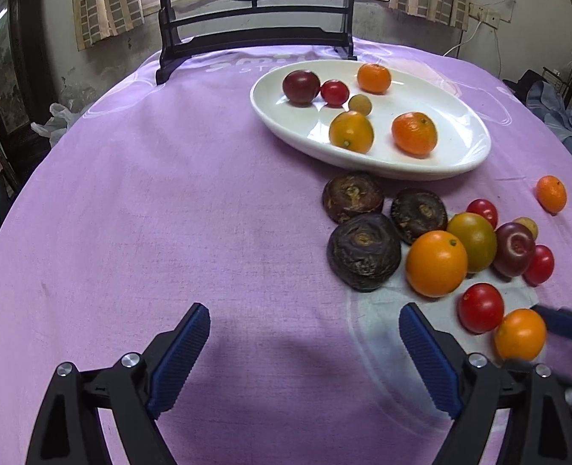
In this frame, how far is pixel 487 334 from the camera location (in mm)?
117

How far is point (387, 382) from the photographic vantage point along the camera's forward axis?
11.0cm

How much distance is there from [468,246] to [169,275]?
185mm

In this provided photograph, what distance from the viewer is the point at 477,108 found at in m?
0.298

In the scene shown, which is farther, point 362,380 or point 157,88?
point 157,88

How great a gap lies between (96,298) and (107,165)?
152mm

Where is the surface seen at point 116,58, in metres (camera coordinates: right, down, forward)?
(-0.806, -0.806, 0.818)

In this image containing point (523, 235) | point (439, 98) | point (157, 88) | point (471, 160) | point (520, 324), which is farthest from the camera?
point (157, 88)

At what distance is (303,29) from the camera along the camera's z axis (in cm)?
37.5

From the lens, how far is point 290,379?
0.115 m

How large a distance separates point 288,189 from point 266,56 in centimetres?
35.4

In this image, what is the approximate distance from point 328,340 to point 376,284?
1.55 inches

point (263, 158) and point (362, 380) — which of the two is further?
point (263, 158)

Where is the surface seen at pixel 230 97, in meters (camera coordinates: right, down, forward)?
(-0.071, -0.167, 0.290)

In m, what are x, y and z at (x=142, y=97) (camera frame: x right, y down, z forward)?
(-0.224, -0.206, 0.320)

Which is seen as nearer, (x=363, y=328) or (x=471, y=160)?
(x=363, y=328)

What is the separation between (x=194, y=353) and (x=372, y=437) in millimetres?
94

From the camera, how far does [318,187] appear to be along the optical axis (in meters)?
0.192

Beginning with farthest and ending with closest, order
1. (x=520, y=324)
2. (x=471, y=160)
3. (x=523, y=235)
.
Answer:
1. (x=471, y=160)
2. (x=523, y=235)
3. (x=520, y=324)

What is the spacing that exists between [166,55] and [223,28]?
673mm

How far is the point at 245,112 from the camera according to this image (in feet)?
0.870

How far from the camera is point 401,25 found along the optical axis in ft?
2.481

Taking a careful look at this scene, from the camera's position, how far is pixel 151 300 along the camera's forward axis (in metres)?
0.141
